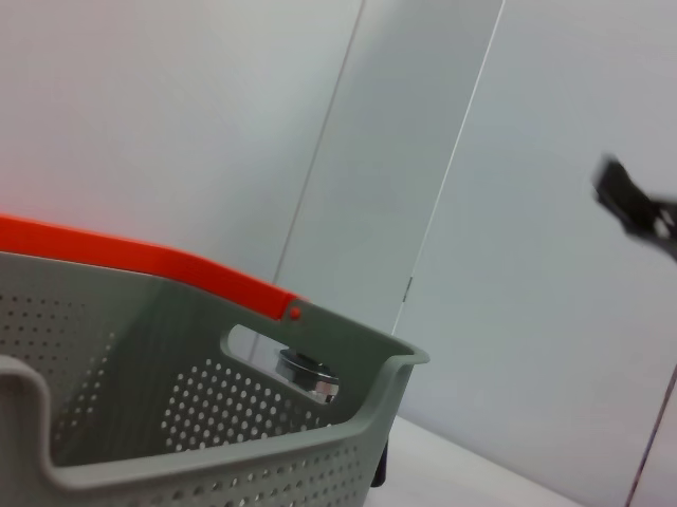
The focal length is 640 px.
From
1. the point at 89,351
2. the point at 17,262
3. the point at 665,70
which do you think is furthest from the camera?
the point at 665,70

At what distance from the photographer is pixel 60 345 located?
0.473 meters

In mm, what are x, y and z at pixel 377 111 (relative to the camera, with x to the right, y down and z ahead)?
(54, -177, 776)

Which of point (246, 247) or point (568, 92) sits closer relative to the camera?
point (246, 247)

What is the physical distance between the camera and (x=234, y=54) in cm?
56.1

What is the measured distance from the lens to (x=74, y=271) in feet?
1.528

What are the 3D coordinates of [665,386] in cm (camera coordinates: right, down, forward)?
(44.1, 17.0, 86.1)

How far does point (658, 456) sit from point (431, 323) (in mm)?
355

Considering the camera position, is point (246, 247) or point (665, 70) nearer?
point (246, 247)

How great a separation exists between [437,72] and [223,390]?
0.567m

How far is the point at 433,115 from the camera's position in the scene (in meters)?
0.905

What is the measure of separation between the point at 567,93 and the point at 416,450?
0.559m

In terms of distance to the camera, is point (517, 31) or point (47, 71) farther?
point (517, 31)

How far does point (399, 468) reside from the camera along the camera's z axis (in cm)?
77.9

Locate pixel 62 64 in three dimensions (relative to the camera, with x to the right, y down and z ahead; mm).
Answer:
(-183, -131, 442)

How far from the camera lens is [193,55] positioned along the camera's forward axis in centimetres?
52.5

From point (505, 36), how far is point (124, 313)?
0.764 meters

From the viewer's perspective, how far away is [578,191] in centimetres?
93.5

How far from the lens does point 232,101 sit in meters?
0.574

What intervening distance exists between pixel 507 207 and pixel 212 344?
1.997 ft

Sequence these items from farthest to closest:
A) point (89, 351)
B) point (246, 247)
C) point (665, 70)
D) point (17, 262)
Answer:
point (665, 70), point (246, 247), point (89, 351), point (17, 262)

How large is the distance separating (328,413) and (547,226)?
2.006 feet

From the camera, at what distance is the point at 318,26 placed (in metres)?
0.642
